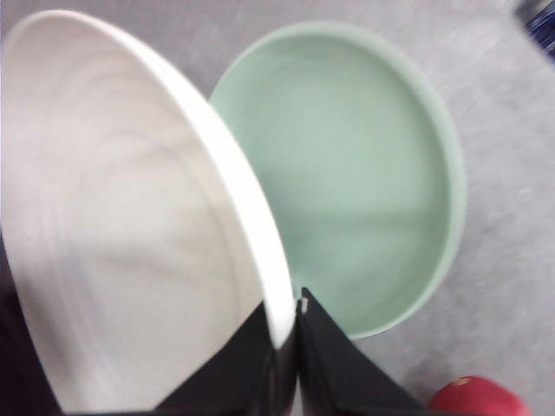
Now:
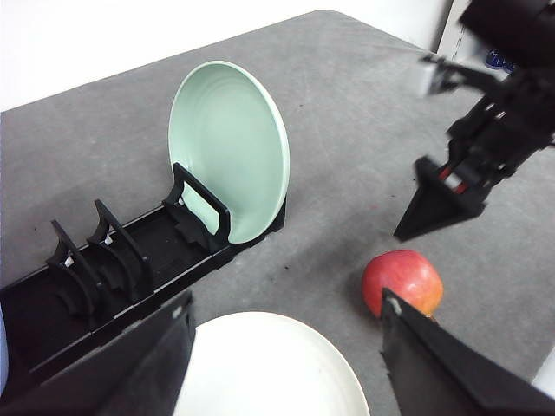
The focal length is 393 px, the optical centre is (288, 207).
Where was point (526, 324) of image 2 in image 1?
out of view
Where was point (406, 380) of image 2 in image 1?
on the gripper
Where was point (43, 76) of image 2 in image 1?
out of view
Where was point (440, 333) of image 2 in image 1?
on the gripper
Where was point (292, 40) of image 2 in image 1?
out of view
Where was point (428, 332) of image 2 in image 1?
on the gripper
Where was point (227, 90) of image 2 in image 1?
[347, 91]
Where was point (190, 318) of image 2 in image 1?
on the gripper
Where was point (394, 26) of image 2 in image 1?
out of view
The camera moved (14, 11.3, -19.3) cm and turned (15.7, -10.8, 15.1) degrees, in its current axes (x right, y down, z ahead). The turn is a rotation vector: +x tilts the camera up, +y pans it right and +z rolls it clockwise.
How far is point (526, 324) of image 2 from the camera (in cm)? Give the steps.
Match in image 1: out of view, so can't triangulate
Depth ~ 43.5 cm
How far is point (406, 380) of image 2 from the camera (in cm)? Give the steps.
Match in image 1: it moves with the camera, so can't triangulate
Depth ~ 10.2 cm
